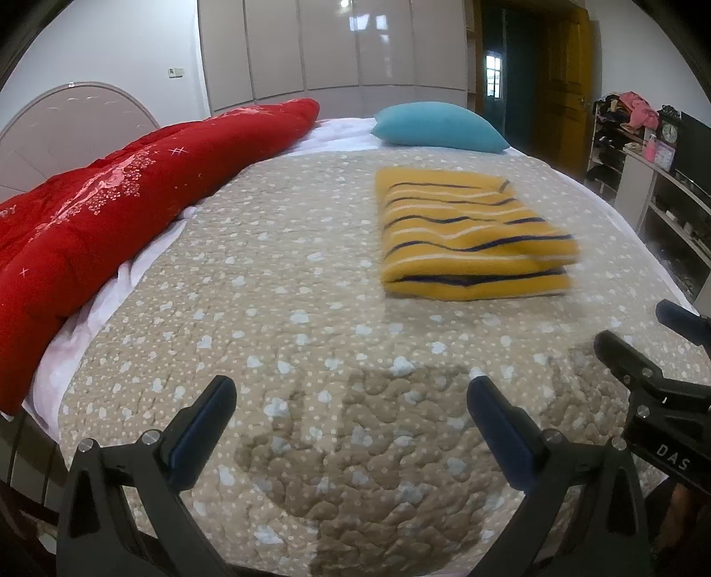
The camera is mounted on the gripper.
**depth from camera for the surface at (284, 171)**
Roughly 55.8 cm.

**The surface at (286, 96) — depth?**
Approximately 171.3 cm.

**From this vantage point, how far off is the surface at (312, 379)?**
Roughly 19.8 cm from the viewpoint.

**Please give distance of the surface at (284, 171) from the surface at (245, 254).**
Roughly 31.9 cm in a straight line.

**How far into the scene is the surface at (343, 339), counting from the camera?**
Approximately 22.7 cm.

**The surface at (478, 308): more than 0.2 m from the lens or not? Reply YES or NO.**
YES

